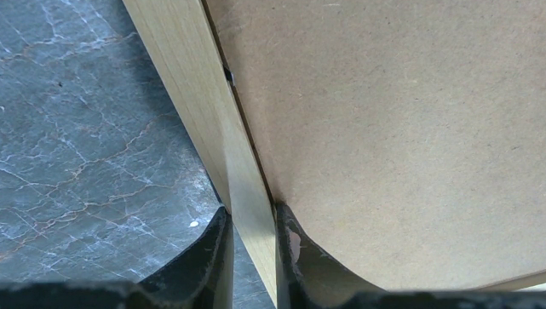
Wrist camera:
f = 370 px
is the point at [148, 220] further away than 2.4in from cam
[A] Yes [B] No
[A]
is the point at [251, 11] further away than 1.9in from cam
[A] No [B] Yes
[B]
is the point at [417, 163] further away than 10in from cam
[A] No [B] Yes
[A]
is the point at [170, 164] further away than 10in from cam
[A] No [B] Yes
[A]
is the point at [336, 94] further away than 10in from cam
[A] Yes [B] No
[B]
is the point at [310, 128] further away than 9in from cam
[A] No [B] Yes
[A]
